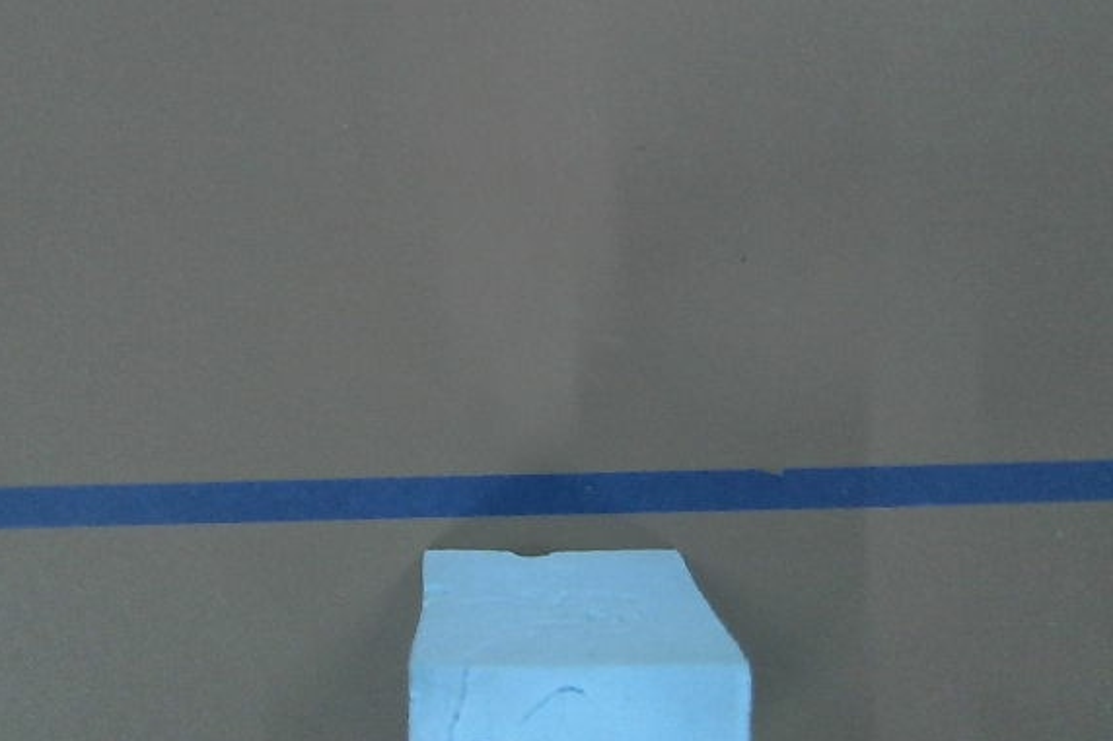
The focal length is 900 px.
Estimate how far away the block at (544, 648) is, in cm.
16.3
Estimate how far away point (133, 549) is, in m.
0.216
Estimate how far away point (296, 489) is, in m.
0.215
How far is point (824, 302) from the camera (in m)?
0.214
